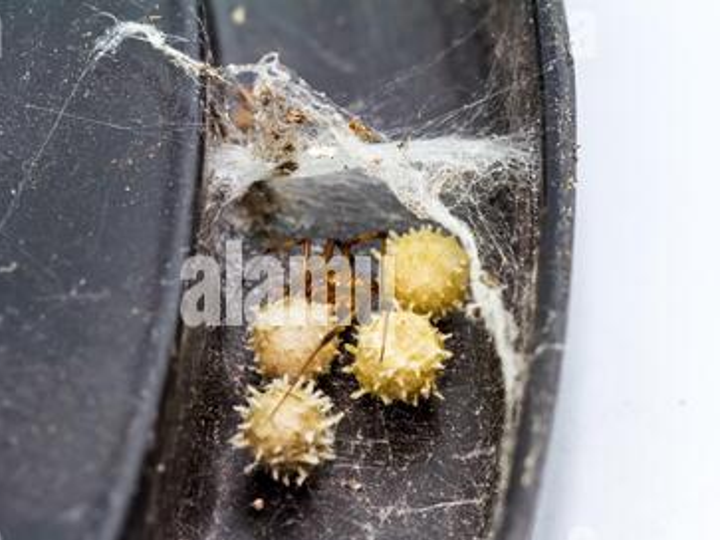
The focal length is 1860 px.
So how long's the cluster of egg sac located at 375,354? A rough figure will do.
=> 3 centimeters
What's the range from the camera to the cluster of egg sac located at 375,354? A rough figure will do.
=> 18 centimeters
